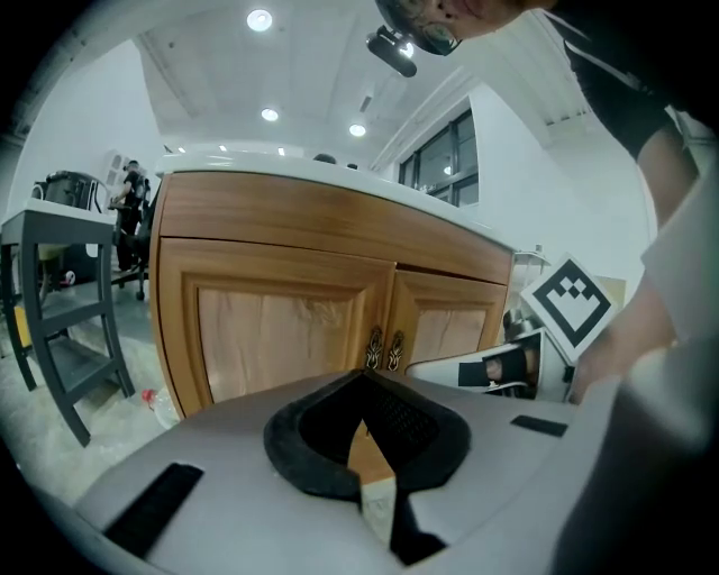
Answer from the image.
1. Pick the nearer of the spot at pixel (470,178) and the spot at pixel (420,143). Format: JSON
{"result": "spot at pixel (470,178)"}
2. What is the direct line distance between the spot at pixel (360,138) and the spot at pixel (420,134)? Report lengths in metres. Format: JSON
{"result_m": 2.01}
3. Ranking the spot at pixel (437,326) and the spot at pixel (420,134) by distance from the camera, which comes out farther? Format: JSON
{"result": "spot at pixel (420,134)"}
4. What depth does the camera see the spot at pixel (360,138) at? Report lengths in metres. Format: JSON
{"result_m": 4.54}
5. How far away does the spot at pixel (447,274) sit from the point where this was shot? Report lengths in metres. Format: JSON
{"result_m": 0.23}
